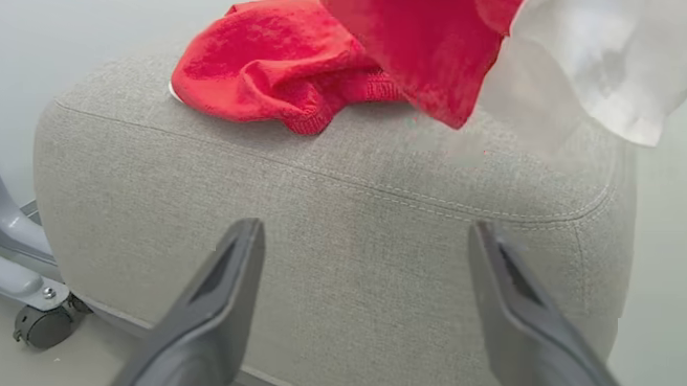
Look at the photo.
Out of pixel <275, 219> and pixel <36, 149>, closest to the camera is pixel <275, 219>.
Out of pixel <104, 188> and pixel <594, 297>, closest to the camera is pixel <594, 297>.
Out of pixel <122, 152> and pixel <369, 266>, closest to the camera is pixel <369, 266>.
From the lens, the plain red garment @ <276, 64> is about 0.381 meters away.
